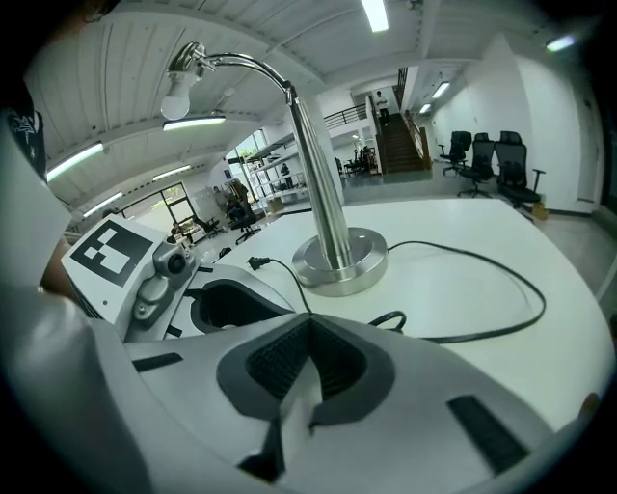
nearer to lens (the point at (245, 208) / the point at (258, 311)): The point at (258, 311).
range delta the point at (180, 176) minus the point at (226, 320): 4.21 m.
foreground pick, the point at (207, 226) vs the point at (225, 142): The point at (225, 142).
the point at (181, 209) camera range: 4.92 m.
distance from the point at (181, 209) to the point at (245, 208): 4.49 m.
